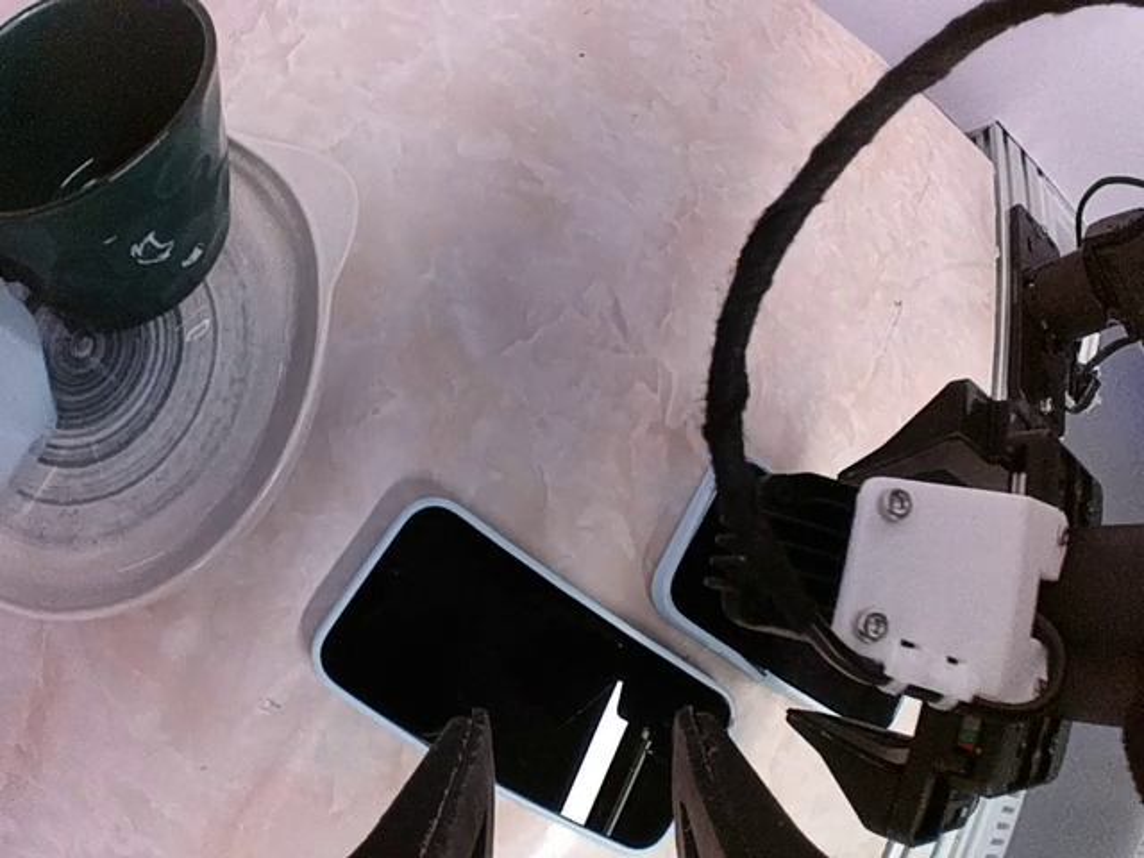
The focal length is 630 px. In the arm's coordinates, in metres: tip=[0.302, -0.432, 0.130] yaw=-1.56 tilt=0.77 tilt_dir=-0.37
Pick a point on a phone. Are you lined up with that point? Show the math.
Phone: pixel (501, 653)
Going straight down, the gripper lands at: (464, 665)
Offset right in the picture ≈ 0.013 m
Offset up in the picture ≈ 0.004 m
Picture right, in the arm's axes = (cos(yaw), sin(yaw)) = (cos(-1.56), sin(-1.56)) = (0.011, -1.000)
Picture up, in the arm's axes = (-sin(yaw), cos(yaw)) = (1.000, 0.011)
Move = offset right × picture right + offset up × picture up = 0.013 × (0.011, -1.000) + 0.004 × (1.000, 0.011) = (0.004, -0.013) m
New position = tip + move = (0.302, -0.432) + (0.004, -0.013) = (0.306, -0.445) m
Length of the move = √(0.004² + (-0.013)²) = 0.014 m
Lined up (within 0.02 m)? 0.014 < 0.02, so yes
